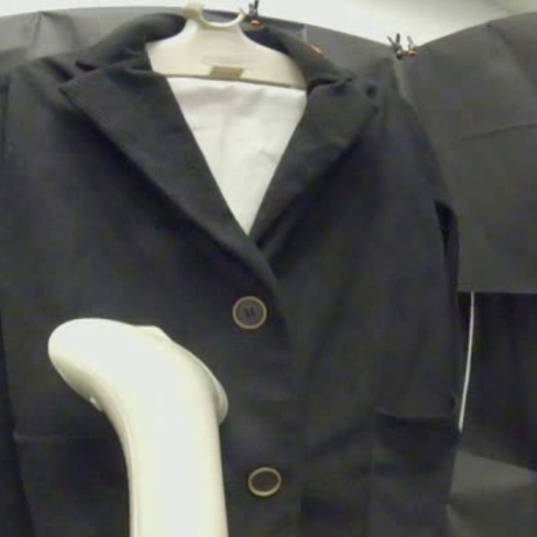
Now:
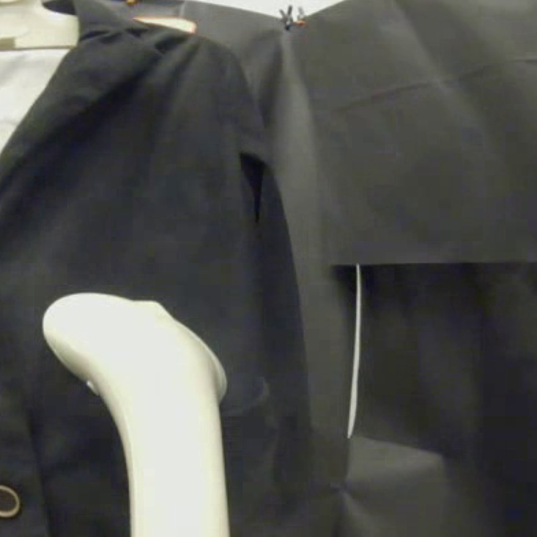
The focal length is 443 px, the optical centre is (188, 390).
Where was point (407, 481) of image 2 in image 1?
[504, 495]
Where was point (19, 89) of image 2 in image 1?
[266, 123]
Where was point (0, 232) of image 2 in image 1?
[281, 254]
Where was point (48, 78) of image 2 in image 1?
[296, 119]
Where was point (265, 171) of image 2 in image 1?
[451, 218]
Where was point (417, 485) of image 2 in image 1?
[513, 499]
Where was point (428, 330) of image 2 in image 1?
[534, 356]
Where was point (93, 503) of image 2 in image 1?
[337, 484]
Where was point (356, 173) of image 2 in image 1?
[476, 206]
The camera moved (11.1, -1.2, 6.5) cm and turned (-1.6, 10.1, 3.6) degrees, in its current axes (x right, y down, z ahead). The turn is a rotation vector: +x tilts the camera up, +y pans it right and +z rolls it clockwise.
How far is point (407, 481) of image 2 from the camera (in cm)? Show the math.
Match in image 1: (504, 495)
Lens distortion: too large to triangulate
Estimated depth ≈ 74.1 cm
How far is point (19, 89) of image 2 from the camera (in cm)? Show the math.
Match in image 1: (266, 123)
Lens distortion: too large to triangulate
Estimated depth ≈ 21.2 cm
